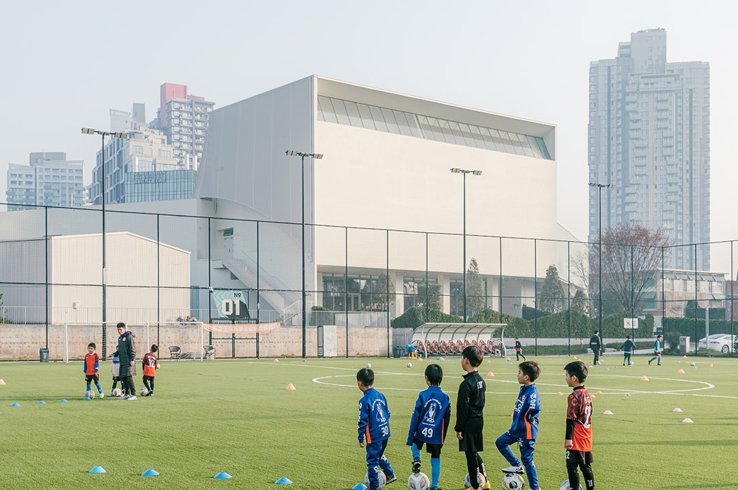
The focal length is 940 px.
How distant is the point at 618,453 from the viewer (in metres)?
12.3

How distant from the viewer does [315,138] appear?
2856 inches

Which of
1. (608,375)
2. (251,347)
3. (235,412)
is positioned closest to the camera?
(235,412)

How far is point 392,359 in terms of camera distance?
5024 cm

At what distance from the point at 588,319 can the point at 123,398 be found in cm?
5264

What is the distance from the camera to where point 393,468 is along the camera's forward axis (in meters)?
11.0

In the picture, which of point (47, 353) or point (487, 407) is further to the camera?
point (47, 353)

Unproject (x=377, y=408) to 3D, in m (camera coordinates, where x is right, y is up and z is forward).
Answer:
(0.07, -1.54, 8.91)

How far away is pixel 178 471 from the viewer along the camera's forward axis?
1049cm

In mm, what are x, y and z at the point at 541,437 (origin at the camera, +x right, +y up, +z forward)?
(2528, -2819, 13969)

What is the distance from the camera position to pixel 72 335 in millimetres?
45738

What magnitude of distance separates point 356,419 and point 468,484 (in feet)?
23.6

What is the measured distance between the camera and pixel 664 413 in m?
18.3

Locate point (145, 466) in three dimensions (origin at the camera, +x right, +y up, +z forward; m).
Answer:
(-2.57, -2.54, 10.87)

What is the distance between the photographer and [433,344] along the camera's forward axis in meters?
53.9

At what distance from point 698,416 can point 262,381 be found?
45.8ft

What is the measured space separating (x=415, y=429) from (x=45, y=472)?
4338 mm

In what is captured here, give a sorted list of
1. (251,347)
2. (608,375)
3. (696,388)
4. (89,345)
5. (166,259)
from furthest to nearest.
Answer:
(166,259) > (251,347) > (608,375) > (696,388) > (89,345)

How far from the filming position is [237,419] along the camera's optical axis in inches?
644

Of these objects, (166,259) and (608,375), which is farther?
(166,259)

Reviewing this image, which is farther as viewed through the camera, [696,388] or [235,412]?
[696,388]

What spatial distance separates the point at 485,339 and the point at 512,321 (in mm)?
14311

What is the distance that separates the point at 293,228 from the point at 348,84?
12.8m
